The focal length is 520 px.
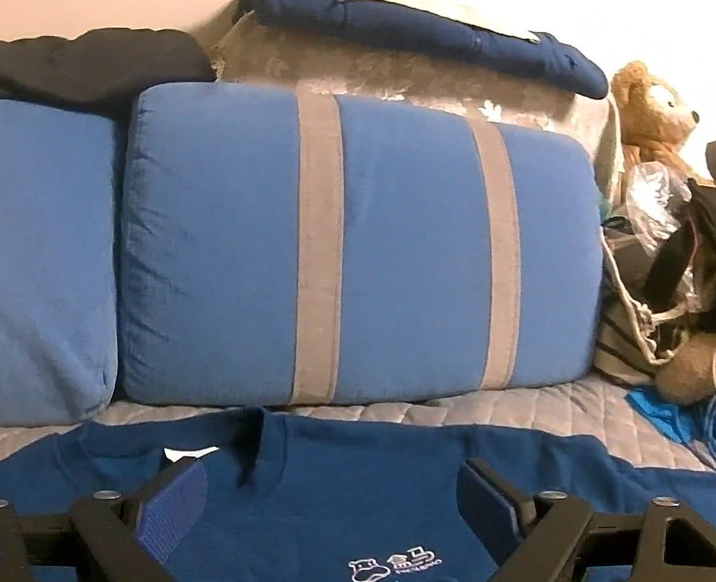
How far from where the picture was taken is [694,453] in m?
0.489

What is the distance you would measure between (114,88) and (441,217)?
0.365 m

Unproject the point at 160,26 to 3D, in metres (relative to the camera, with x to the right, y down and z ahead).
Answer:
(-0.297, -0.420, 0.688)

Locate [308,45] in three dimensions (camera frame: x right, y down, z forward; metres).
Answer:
(-0.056, -0.302, 0.583)

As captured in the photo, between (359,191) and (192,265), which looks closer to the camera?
(192,265)

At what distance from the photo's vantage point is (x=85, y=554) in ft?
0.243

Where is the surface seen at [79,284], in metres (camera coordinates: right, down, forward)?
(-0.248, -0.011, 0.415)

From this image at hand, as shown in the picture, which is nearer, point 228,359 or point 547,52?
point 228,359

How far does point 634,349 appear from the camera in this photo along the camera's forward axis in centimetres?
62.0

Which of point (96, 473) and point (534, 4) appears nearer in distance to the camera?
point (96, 473)

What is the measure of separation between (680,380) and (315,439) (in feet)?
1.546

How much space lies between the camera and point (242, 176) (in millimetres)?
470

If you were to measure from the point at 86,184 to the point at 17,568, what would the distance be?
45.0cm

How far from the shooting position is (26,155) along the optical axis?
1.309 ft

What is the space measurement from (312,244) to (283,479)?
219 millimetres

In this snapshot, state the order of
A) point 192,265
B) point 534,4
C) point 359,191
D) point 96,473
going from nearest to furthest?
point 96,473
point 192,265
point 359,191
point 534,4

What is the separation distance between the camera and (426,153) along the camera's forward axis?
21.40 inches

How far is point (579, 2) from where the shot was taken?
0.927 metres

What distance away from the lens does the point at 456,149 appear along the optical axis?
22.07 inches

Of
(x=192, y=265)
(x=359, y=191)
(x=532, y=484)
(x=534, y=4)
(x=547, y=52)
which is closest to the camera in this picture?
(x=532, y=484)

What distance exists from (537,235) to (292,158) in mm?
298

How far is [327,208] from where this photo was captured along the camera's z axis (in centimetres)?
49.6

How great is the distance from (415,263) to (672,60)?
1089 mm
